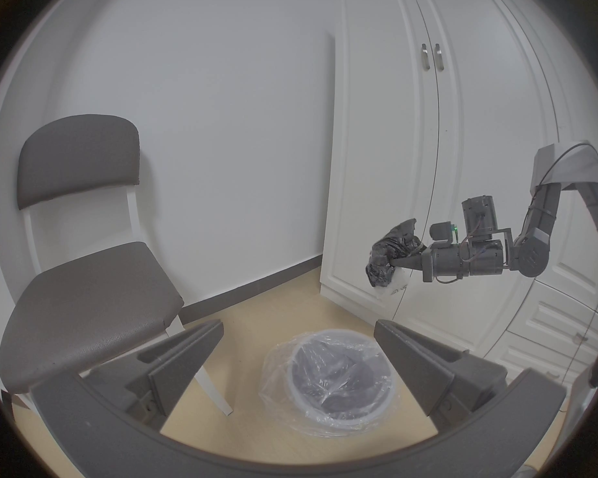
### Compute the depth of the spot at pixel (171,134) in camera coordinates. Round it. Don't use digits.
Forty-one centimetres

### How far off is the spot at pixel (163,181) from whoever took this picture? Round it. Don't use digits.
Forty-four centimetres

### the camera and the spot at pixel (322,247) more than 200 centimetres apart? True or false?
False

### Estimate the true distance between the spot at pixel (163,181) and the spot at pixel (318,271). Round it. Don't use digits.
Ninety-eight centimetres

